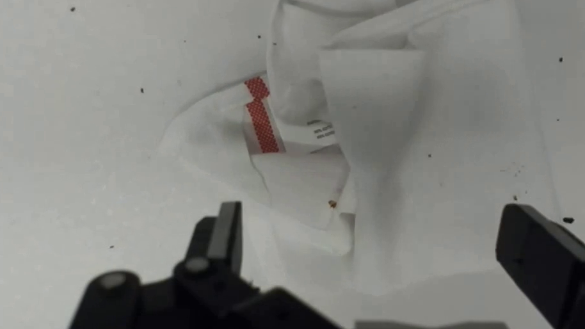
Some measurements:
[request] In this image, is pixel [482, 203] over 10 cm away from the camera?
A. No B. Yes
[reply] B
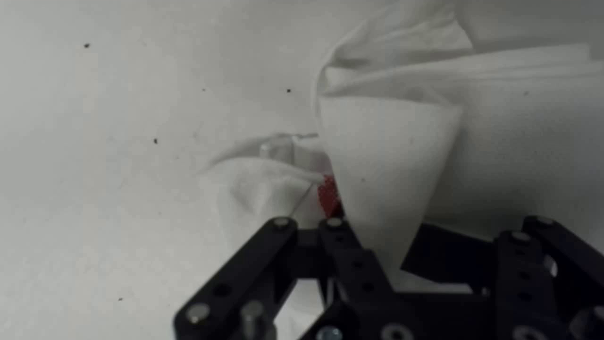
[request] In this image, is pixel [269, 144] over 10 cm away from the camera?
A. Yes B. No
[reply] A
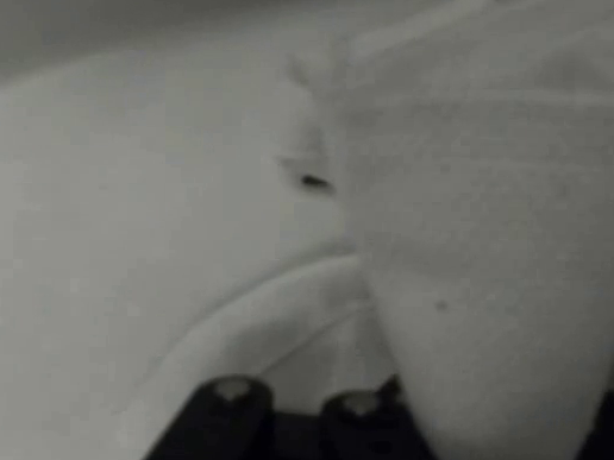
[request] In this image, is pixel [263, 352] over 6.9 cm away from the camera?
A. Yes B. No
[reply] A
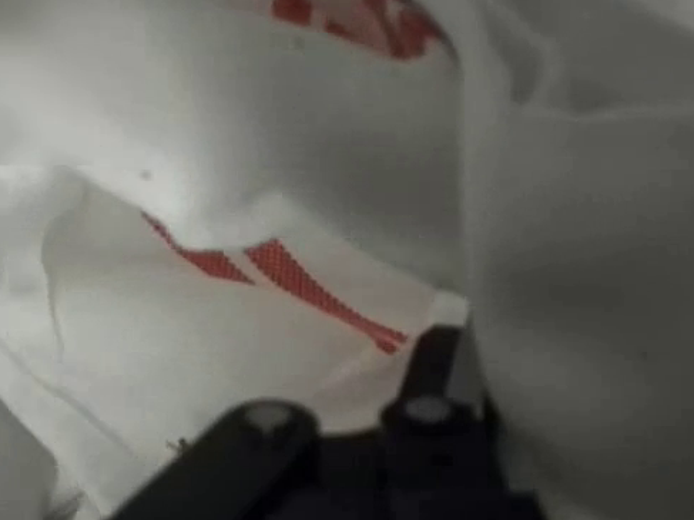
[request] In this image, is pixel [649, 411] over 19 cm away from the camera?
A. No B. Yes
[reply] A
